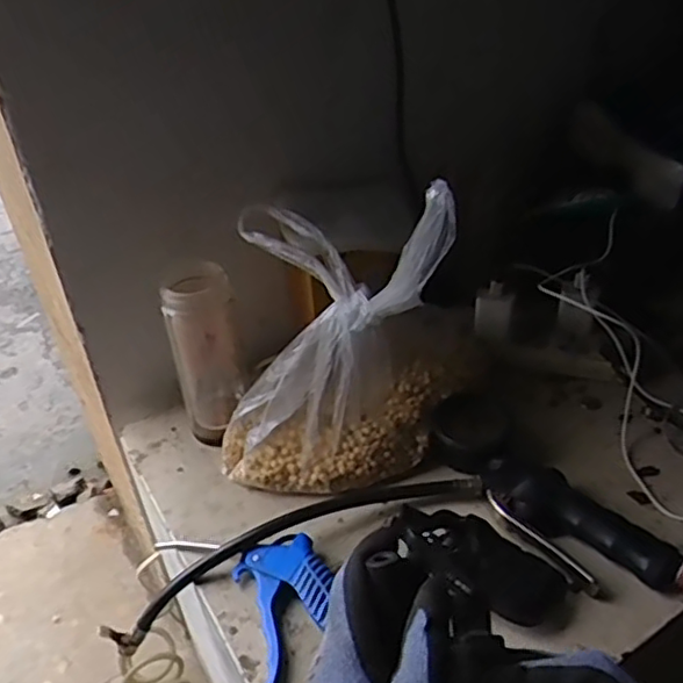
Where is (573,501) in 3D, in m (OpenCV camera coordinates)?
(0.190, 0.131, 0.570)

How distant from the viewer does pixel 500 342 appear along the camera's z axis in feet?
2.33

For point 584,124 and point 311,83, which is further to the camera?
point 584,124

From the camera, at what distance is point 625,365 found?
2.153 ft

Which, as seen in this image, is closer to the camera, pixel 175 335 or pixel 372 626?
pixel 372 626

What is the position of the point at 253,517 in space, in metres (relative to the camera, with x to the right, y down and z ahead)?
(-0.076, 0.153, 0.610)

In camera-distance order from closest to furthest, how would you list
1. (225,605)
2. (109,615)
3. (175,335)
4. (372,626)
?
(372,626) → (225,605) → (175,335) → (109,615)

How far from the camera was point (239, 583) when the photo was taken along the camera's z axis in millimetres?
563

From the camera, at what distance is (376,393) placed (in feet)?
2.05

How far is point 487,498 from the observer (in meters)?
0.59

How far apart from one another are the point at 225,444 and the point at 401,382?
0.575 feet

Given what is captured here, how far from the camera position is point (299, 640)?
521 mm

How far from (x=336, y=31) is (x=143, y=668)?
78.4 centimetres

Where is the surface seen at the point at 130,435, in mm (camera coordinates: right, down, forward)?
(-211, 94, 705)

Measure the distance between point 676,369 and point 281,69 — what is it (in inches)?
18.75

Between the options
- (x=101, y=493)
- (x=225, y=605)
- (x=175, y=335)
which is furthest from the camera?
(x=101, y=493)

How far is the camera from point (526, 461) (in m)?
0.61

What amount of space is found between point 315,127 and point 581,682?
0.53m

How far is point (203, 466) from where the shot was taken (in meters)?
0.67

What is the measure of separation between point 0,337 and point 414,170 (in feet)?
4.15

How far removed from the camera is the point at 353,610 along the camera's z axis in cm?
36.0

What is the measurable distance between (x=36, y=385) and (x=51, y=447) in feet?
0.65
